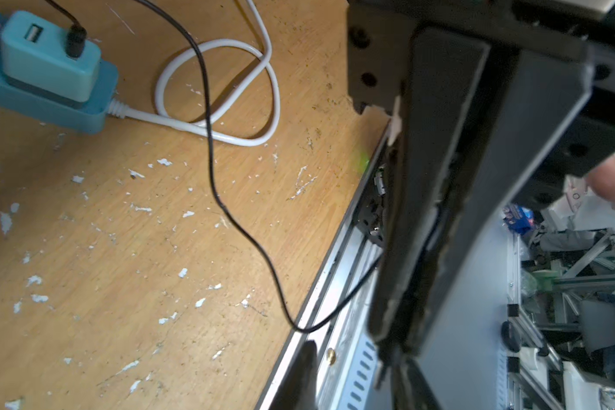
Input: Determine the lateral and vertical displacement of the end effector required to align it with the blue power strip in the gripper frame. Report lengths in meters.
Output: left by 0.196, up by 0.032
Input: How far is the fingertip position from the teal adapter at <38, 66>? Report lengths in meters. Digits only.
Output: 0.232
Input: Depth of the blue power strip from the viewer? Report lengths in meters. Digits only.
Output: 0.217
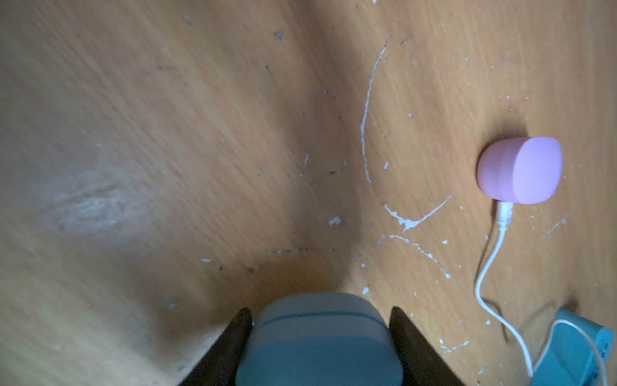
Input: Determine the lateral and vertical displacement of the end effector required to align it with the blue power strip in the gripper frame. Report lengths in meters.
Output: right by 0.249, down by 0.149
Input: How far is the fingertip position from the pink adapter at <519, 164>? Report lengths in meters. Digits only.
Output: 0.144
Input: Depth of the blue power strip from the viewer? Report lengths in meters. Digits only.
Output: 0.212
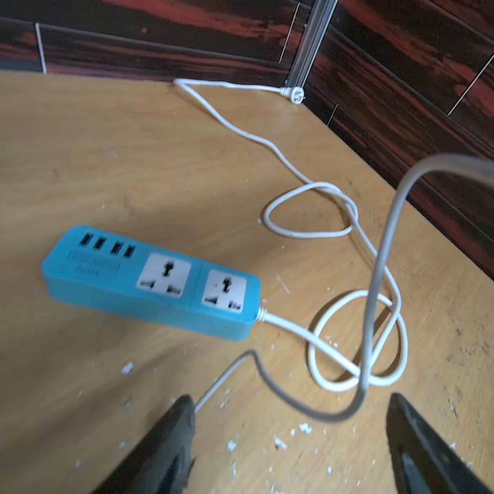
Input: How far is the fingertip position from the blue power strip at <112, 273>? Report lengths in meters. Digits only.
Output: 0.173
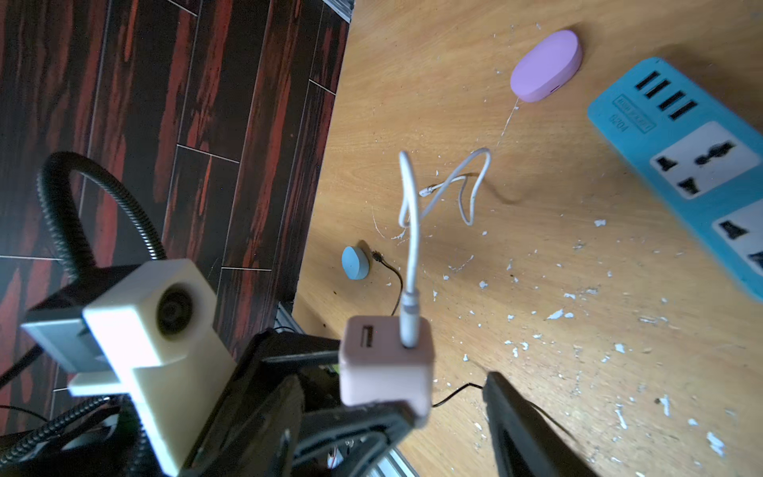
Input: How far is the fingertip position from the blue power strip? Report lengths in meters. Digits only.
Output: 0.229
